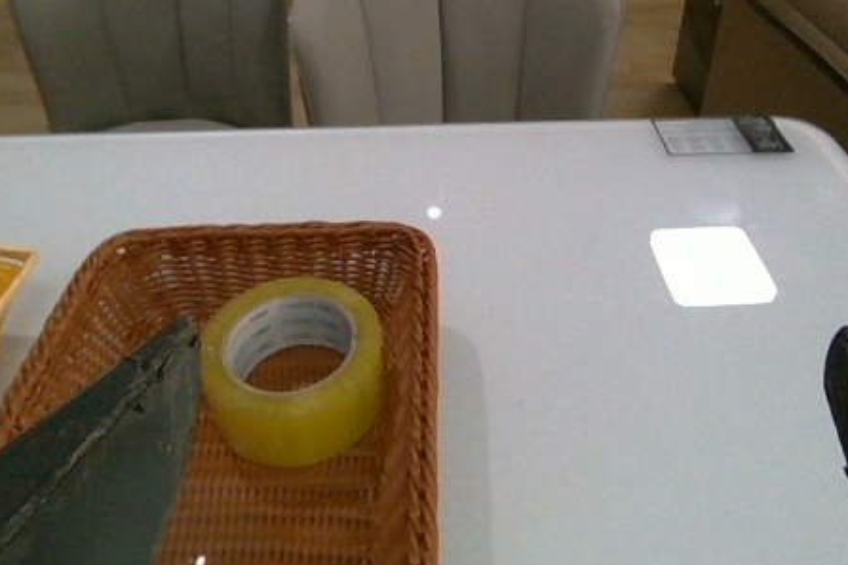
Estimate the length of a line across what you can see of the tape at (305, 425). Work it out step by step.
True size ≈ 12.6 cm
Edges: (292, 278), (292, 467)
Size in the image = 467 - 278 = 189 px
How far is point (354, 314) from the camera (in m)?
0.501
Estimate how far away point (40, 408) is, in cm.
44.7
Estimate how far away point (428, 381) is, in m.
0.431
